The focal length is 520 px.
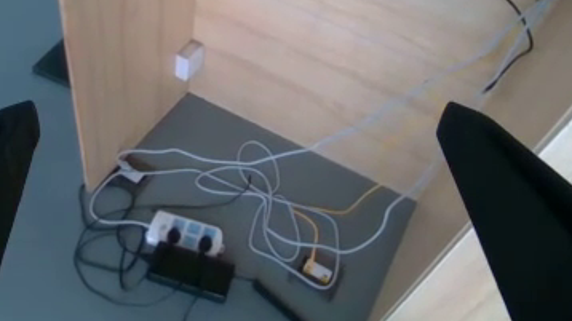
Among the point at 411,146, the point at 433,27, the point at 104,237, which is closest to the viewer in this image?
the point at 433,27

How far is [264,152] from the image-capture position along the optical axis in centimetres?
149.2

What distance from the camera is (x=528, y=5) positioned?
40.30 inches

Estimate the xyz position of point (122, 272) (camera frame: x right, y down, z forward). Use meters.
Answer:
(-0.389, 0.265, 1.215)

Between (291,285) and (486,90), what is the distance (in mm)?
611

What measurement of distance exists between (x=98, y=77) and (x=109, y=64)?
38 mm

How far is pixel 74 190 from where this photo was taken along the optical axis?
1.31 meters

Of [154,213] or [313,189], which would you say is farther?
[313,189]

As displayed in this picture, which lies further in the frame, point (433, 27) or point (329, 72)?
point (329, 72)

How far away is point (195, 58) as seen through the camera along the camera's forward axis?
139.5cm

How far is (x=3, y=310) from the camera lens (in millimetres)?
1097

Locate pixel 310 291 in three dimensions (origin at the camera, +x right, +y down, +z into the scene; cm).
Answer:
(5.1, 31.0, 129.1)

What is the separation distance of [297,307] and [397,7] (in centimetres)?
70.3

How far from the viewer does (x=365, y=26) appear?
120.0cm

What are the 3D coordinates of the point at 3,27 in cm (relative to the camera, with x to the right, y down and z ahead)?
(-92.7, -43.6, 159.9)

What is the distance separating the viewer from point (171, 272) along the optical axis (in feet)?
3.97

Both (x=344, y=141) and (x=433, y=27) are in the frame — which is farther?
(x=344, y=141)

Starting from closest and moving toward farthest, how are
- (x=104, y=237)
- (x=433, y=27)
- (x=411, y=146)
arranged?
(x=433, y=27)
(x=104, y=237)
(x=411, y=146)

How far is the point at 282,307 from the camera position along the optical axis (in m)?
1.25

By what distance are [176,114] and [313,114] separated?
0.40 metres

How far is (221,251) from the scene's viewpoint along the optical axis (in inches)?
50.38

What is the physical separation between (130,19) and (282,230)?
0.64 m

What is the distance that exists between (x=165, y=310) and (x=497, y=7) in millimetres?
931
